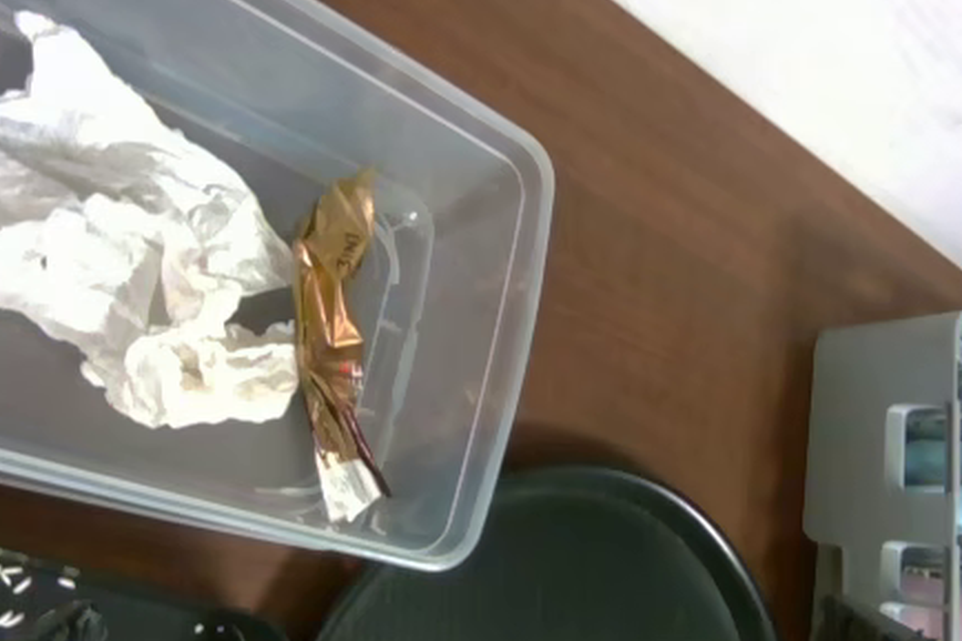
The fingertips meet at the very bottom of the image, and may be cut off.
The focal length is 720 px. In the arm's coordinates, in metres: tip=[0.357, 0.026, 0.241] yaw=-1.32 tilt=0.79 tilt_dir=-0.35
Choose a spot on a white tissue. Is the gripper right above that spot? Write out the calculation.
White tissue: at (76, 207)
Where the gripper would land: (169, 544)
Error right in the picture ≈ -0.049 m
Error up in the picture ≈ 0.124 m
Picture right, in the arm's axes = (cos(yaw), sin(yaw)) = (cos(-1.32), sin(-1.32)) = (0.248, -0.969)
Picture up, in the arm's axes = (-sin(yaw), cos(yaw)) = (0.969, 0.248)
Move = error right × picture right + error up × picture up = -0.049 × (0.248, -0.969) + 0.124 × (0.969, 0.248) = (0.108, 0.078) m
Target = tip + move = (0.357, 0.026) + (0.108, 0.078) = (0.465, 0.104) m
Distance to move = √(0.108² + 0.078²) = 0.133 m
Lined up (within 0.02 m)? 0.133 ≥ 0.02, so no
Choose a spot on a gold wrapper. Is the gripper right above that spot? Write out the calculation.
Gold wrapper: at (338, 229)
Where the gripper would land: (169, 544)
Error right in the picture ≈ 0.057 m
Error up in the picture ≈ 0.141 m
Picture right, in the arm's axes = (cos(yaw), sin(yaw)) = (cos(-1.32), sin(-1.32)) = (0.248, -0.969)
Picture up, in the arm's axes = (-sin(yaw), cos(yaw)) = (0.969, 0.248)
Move = error right × picture right + error up × picture up = 0.057 × (0.248, -0.969) + 0.141 × (0.969, 0.248) = (0.151, -0.020) m
Target = tip + move = (0.357, 0.026) + (0.151, -0.020) = (0.508, 0.006) m
Distance to move = √(0.151² + (-0.020)²) = 0.152 m
Lined up (within 0.02 m)? 0.152 ≥ 0.02, so no
